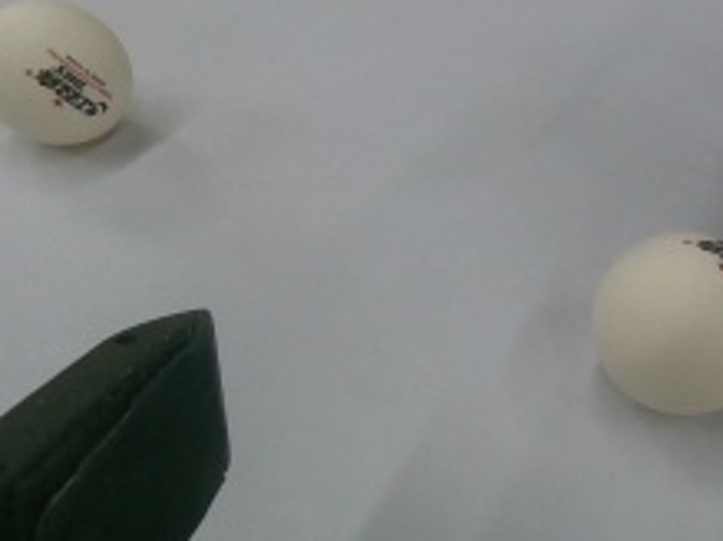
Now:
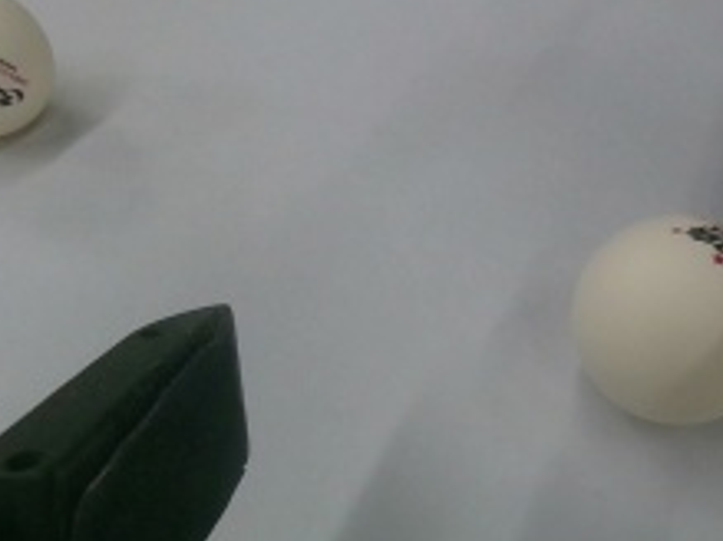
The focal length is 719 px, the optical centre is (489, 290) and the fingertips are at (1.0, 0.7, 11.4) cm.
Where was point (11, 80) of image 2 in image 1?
[99, 94]
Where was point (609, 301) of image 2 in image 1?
[625, 302]
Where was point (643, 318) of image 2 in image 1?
[656, 314]
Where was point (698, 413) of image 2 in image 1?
[701, 404]
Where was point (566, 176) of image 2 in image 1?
[583, 205]
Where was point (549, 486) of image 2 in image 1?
[566, 468]
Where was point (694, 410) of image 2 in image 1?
[698, 401]
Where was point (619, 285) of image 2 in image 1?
[634, 287]
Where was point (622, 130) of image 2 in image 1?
[634, 168]
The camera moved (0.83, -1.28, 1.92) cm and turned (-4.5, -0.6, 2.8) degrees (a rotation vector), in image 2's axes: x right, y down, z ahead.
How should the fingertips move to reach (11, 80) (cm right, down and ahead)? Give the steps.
Match in image 1: (99, 94)
Lens distortion: small
With the camera's turn undone = (99, 94) rotated by (4.5, 0.6, -2.8) degrees = (89, 53)
Disparity in x = 89 - 11 = 78 px
Pixels from centre = 89 - 489 = -400 px
Depth = (focal length × move right - pixels from centre × move ahead) / disparity = (719 × 0.83 - (-400) × 1.92) / 78 = (596.77 - (-768)) / 78 = 1364.77 / 78 = 17.5 cm
Right of the camera = (x - centre x) × depth / focal length = (11 - 489) × 17.5 / 719 = -11.6 cm
Down from the camera = (y - centre y) × depth / focal length = (80 - 290) × 17.5 / 719 = -5.1 cm
Offset = (right, down, depth) - fingertips = (-11.6, -5.1, 17.5) - (1.0, 0.7, 11.4) = (-12.6, -5.8, 6.1) cm
Between the fingers? no
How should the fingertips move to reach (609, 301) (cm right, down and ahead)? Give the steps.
Match in image 1: (625, 302)
Lens distortion: small
With the camera's turn undone = (625, 302) rotated by (4.5, 0.6, -2.8) degrees = (632, 239)
Disparity in y = 239 - 301 = -62 px
Pixels from centre = 239 - 290 = -51 px
Depth = (focal length × move down - pixels from centre × move ahead) / disparity = (719 × (-1.28) - (-51) × 1.92) / (-62) = (-920.32 - (-97.92)) / (-62) = -822.4 / (-62) = 13.3 cm
Right of the camera = (x - centre x) × depth / focal length = (609 - 489) × 13.3 / 719 = 2.2 cm
Down from the camera = (y - centre y) × depth / focal length = (301 - 290) × 13.3 / 719 = 0.2 cm
Offset = (right, down, depth) - fingertips = (2.2, 0.2, 13.3) - (1.0, 0.7, 11.4) = (1.2, -0.5, 1.9) cm
Between the fingers? no
